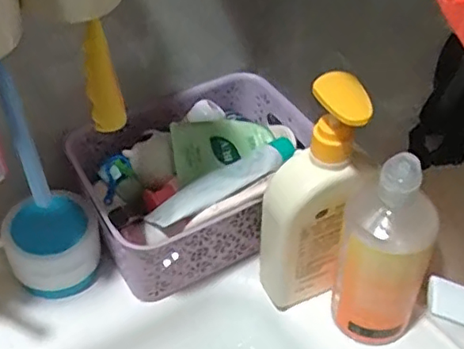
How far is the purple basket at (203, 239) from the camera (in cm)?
60.1
